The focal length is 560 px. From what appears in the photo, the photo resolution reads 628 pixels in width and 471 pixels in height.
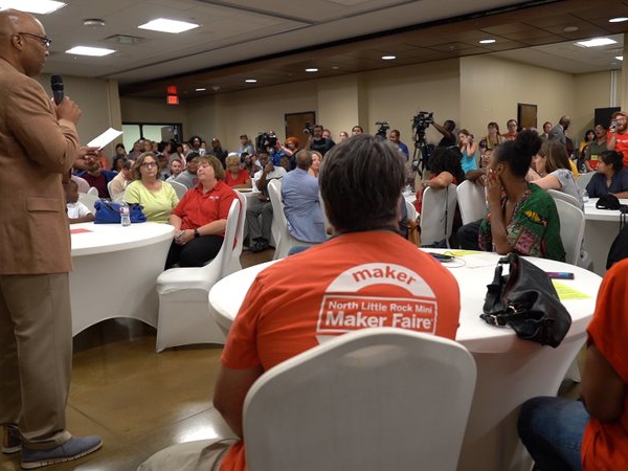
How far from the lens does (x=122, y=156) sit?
9992mm

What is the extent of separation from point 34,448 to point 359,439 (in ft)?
5.55

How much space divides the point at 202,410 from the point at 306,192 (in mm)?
2304

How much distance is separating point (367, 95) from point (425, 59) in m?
1.83

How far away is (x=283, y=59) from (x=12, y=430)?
29.1 feet

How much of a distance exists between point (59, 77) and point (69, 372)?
1.08m

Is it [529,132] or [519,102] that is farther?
[519,102]

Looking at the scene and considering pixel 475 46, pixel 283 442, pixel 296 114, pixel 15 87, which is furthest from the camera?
pixel 296 114

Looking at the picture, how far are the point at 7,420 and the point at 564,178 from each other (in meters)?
3.37

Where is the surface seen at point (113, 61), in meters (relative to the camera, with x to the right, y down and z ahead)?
(-3.74, -3.26, 10.61)

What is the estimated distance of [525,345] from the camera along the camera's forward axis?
1.34m

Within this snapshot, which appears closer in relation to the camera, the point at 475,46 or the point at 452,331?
the point at 452,331

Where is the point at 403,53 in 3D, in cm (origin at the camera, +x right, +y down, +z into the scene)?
(150, -304, 929)

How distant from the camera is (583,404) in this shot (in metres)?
1.24

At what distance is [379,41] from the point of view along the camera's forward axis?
27.9 ft

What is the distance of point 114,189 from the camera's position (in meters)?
5.85

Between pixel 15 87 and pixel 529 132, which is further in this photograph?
pixel 529 132

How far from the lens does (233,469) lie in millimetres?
1060

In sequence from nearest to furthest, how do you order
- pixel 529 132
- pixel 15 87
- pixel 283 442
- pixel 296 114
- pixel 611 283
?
pixel 283 442, pixel 611 283, pixel 15 87, pixel 529 132, pixel 296 114

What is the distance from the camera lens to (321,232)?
4595 mm

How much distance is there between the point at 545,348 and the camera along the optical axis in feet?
4.71

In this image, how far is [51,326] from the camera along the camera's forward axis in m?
1.98

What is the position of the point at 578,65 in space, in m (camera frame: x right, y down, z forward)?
(6.07, -3.91, 12.55)
